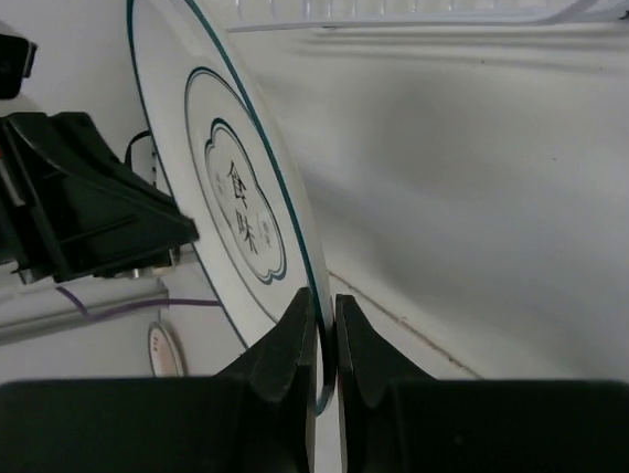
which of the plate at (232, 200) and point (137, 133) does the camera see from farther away Point (137, 133)
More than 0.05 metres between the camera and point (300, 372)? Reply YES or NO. YES
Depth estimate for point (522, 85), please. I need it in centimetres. About 25.0 centimetres
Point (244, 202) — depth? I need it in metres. About 0.193 metres
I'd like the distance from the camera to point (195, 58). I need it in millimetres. About 168 millimetres
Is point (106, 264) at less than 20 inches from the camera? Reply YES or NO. YES
